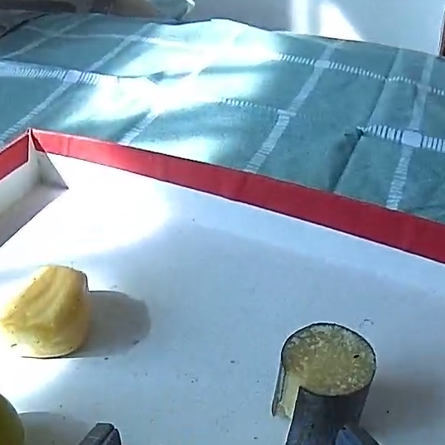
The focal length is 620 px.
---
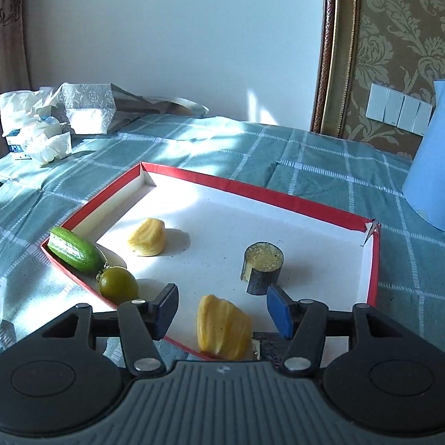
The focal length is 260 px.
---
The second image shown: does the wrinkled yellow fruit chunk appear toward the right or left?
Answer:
Left.
